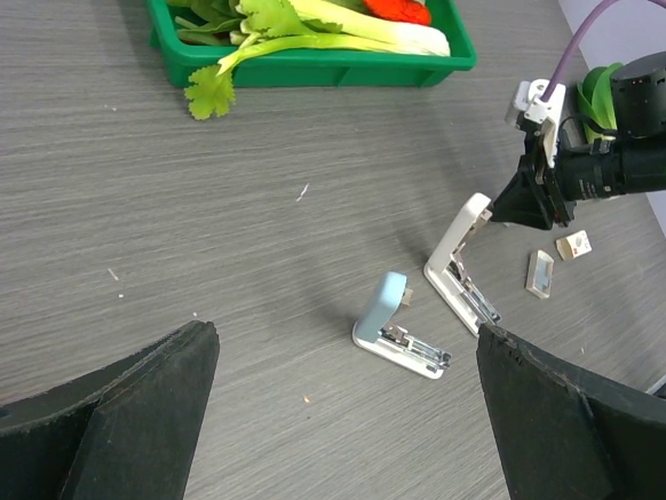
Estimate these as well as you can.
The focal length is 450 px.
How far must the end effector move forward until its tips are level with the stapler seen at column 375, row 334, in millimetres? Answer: 129
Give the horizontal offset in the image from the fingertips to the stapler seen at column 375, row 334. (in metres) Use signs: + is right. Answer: 0.022
